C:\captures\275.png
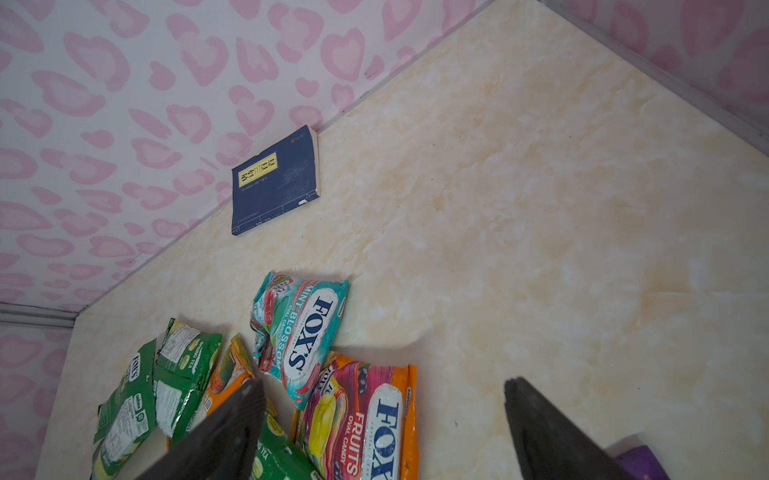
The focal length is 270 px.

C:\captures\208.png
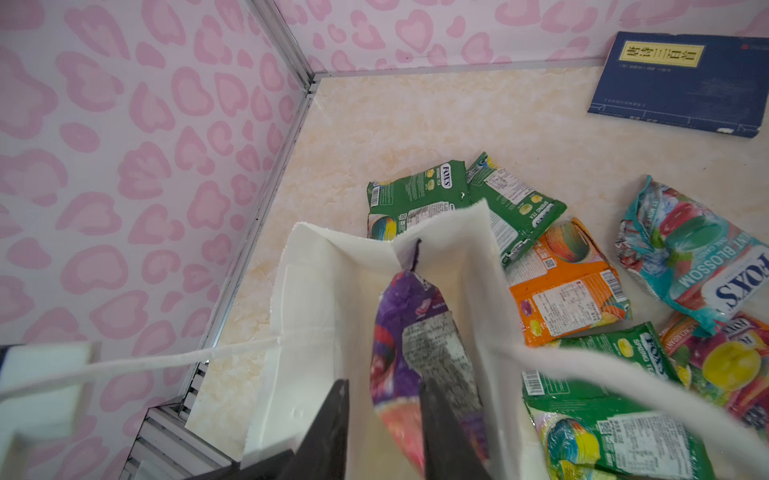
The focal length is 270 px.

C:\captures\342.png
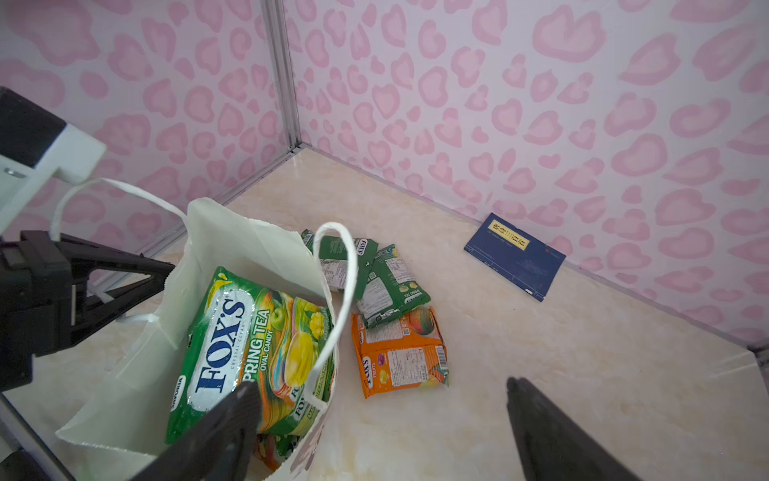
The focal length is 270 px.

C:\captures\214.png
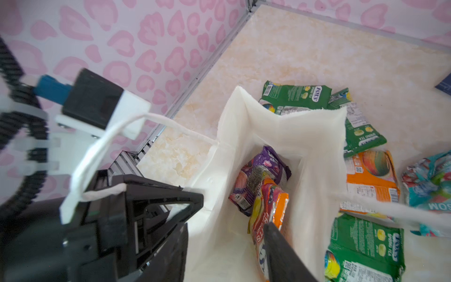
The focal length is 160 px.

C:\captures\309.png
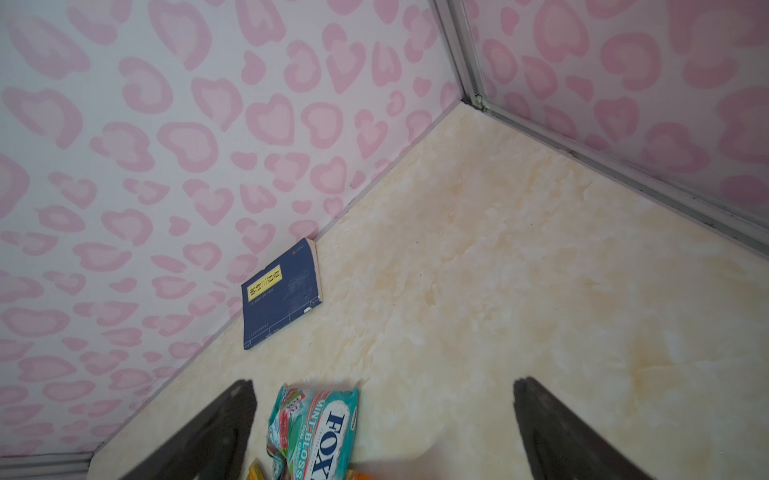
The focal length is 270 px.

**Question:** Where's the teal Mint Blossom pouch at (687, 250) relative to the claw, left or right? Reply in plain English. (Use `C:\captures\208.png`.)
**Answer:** Right, as far as I can tell.

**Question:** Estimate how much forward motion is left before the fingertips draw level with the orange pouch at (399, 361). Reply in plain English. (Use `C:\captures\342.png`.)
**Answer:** Looks like 235mm.

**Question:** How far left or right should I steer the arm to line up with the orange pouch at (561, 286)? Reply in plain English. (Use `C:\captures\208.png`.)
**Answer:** My estimate is 222mm to the right.

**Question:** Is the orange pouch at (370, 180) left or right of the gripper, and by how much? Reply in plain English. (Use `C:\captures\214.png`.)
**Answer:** 293mm to the right, approximately.

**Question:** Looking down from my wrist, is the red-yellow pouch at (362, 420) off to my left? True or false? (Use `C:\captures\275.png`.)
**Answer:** True

